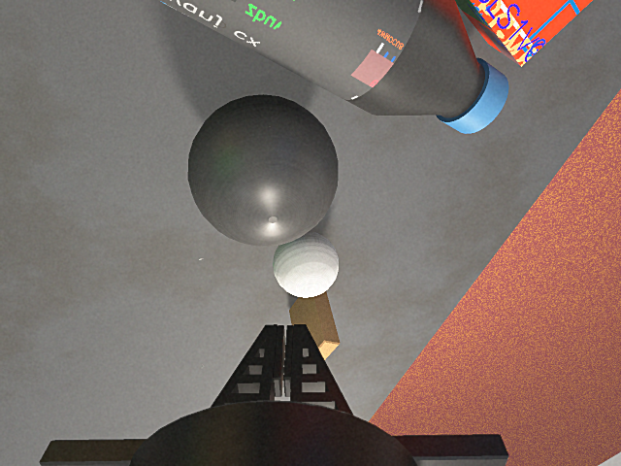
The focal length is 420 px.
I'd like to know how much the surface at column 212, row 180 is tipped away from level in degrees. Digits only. 50
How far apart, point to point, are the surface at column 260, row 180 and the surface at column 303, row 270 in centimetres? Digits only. 9
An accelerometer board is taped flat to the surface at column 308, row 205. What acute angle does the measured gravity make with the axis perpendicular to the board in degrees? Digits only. 25
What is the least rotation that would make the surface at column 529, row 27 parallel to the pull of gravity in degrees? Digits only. 90
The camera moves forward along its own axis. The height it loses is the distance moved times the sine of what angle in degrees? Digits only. 47
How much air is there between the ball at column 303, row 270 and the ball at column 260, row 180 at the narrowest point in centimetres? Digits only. 3
